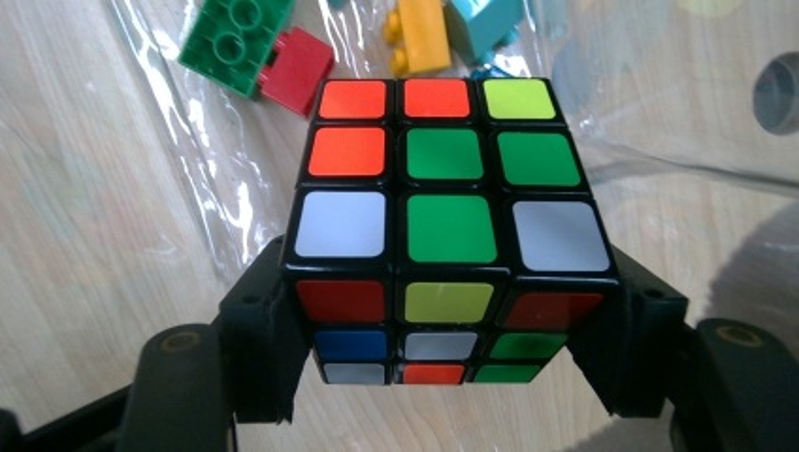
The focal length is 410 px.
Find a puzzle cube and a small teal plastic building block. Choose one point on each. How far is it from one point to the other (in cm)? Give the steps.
Puzzle cube: pixel (447, 264), depth: about 7.1 cm
Small teal plastic building block: pixel (481, 21), depth: about 18.3 cm
Gap in the image plane: about 10.2 cm
Depth gap = 18.3 - 7.1 = 11.2 cm
Distance = sqrt(gap in the image plane^2 + depth gap^2) = sqrt(10.2^2 + 11.2^2) = 15.1 cm
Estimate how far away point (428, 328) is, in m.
0.083
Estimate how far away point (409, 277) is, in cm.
7.0
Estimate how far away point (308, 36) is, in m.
0.176
